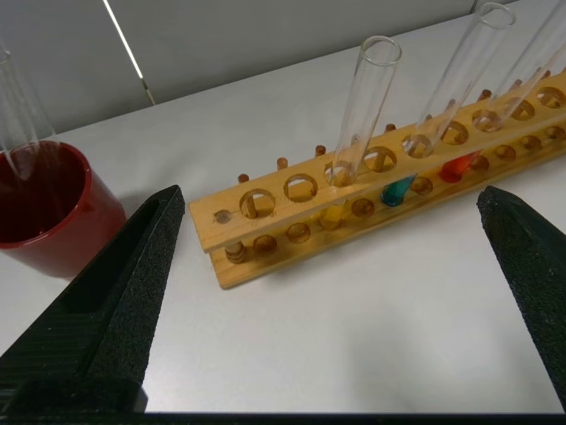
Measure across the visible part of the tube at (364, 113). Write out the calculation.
Actual size ≈ 1.7 cm
Opposite edges: (346, 106), (377, 118)
Apparent size = √((377 − 346)² + (118 − 106)²) = 33 px
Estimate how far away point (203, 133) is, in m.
0.380
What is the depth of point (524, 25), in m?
0.459
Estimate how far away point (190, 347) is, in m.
0.286
